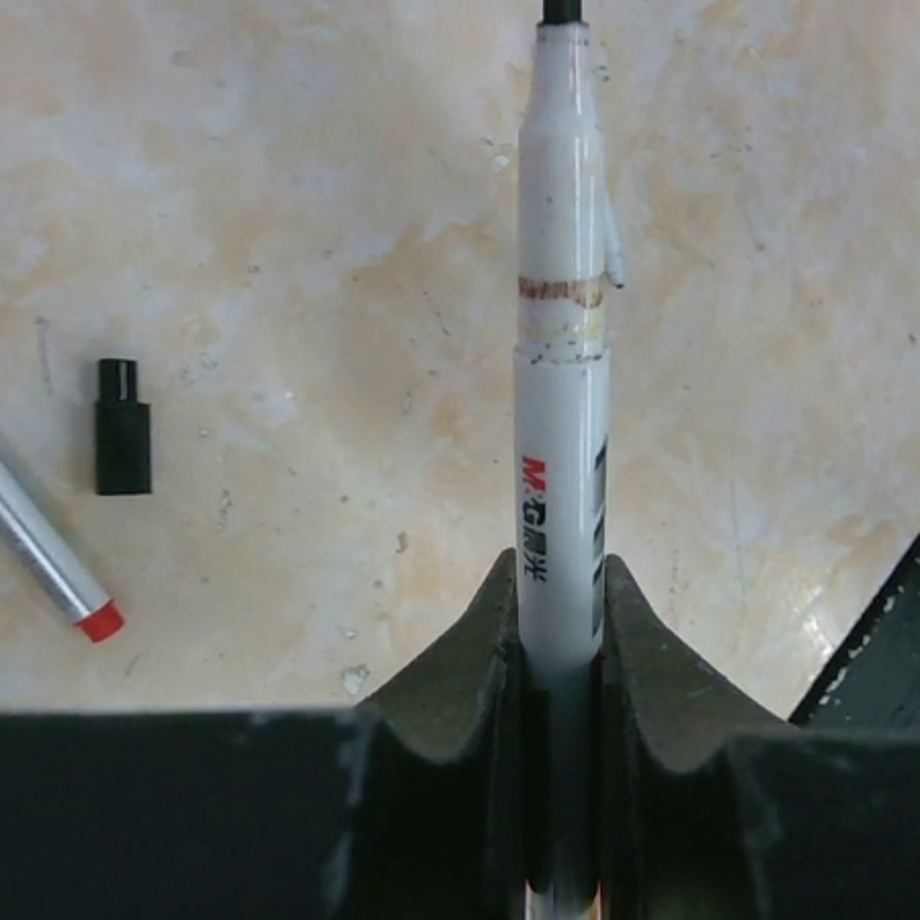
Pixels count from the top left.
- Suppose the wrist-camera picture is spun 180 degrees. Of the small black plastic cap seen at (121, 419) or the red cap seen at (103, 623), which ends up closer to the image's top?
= the red cap
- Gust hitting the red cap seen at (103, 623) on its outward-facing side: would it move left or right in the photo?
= right
